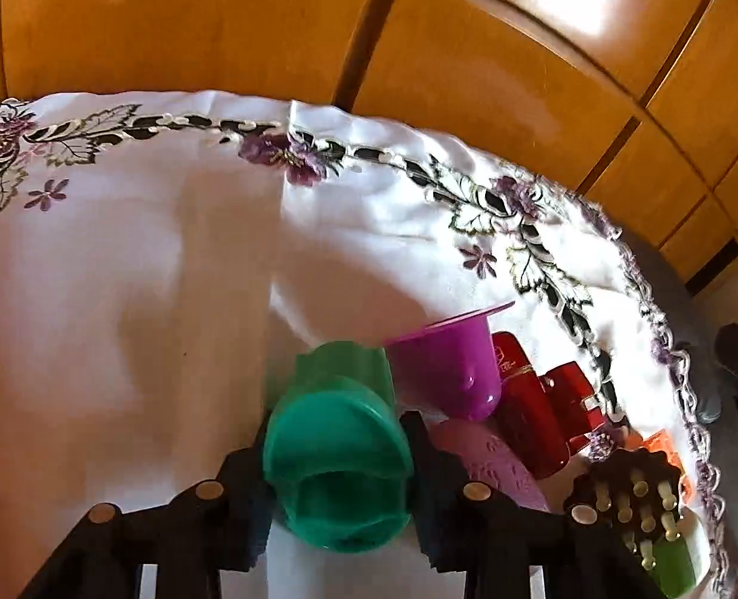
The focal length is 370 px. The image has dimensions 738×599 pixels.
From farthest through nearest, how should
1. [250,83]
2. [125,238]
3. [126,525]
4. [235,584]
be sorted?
[250,83], [125,238], [235,584], [126,525]

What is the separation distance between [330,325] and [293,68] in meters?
0.280

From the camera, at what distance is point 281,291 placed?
157mm

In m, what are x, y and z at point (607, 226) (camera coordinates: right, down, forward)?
(0.304, -0.097, 0.391)

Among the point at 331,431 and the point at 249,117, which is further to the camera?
the point at 249,117

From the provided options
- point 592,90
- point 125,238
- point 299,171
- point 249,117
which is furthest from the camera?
point 592,90

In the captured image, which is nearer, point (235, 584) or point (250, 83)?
point (235, 584)

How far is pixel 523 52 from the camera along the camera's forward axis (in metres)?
0.309

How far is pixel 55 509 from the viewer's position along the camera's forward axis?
0.070 metres

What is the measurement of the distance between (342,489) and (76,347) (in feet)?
0.360

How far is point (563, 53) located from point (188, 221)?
0.426 metres

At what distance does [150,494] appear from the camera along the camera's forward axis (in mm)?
89

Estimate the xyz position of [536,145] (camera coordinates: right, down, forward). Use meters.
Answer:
(0.220, -0.204, 0.415)

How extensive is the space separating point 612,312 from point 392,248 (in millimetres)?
217

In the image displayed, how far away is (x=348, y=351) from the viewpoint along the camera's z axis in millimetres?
119

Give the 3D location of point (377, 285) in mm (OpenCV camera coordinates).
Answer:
(4, -7, 184)

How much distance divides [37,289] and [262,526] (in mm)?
135

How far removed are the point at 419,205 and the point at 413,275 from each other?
6.6 cm

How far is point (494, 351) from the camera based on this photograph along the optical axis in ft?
0.491

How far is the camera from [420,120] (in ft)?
1.220

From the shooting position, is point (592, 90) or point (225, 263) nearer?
point (225, 263)

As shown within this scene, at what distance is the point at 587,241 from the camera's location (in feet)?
1.082

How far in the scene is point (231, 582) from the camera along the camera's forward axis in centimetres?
8.2
